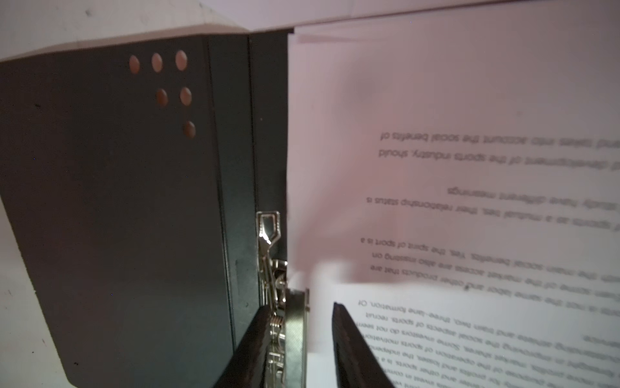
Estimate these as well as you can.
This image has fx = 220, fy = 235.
How far into the scene is the spot at (483, 265), counting from the camera? I need it in cm. Answer in a sentence. Answer: Seen from the camera, the spot at (483, 265) lies at a depth of 9.3 centimetres.
I'd like the distance from the camera to the spot at (139, 252). I need it in cm. Answer in a sentence. Answer: By my estimate, the spot at (139, 252) is 15.0 centimetres from the camera.
Find how much deeper the spot at (85, 153) is than the spot at (345, 211) in this image. I need it in cm. Answer in a sentence. Answer: The range offset of the spot at (85, 153) beyond the spot at (345, 211) is 3.7 centimetres.
Compute the depth of the spot at (470, 276) in camera coordinates. I need it in cm. Answer in a sentence. Answer: The range from the camera to the spot at (470, 276) is 9.6 centimetres.
From the camera, how far is the spot at (525, 90)? I need it in cm. Answer in a sentence. Answer: The z-distance from the camera to the spot at (525, 90) is 7.5 centimetres.
